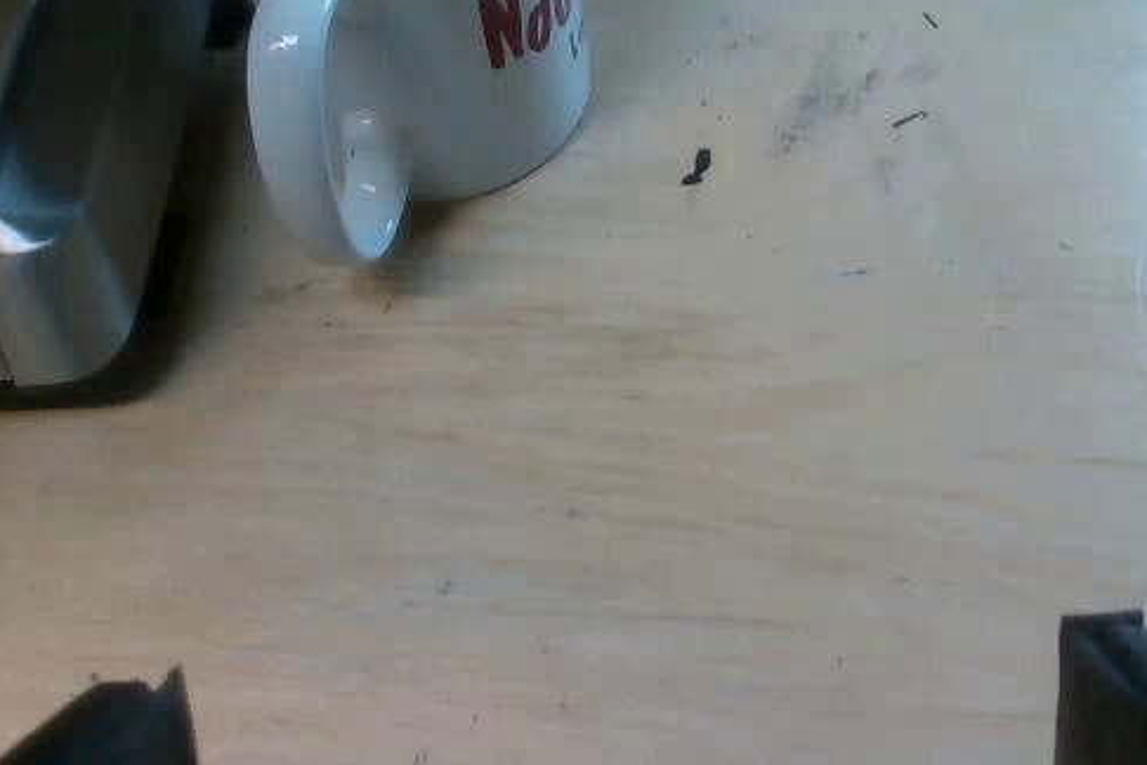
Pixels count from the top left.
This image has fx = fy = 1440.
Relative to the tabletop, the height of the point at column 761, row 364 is 0 centimetres.
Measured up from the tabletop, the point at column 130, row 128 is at 4 centimetres.
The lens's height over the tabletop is 28 centimetres.
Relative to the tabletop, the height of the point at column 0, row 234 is 6 centimetres.
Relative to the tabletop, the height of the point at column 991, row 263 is 0 centimetres.
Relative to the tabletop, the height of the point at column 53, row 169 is 5 centimetres.
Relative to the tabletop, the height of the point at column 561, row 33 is 4 centimetres.
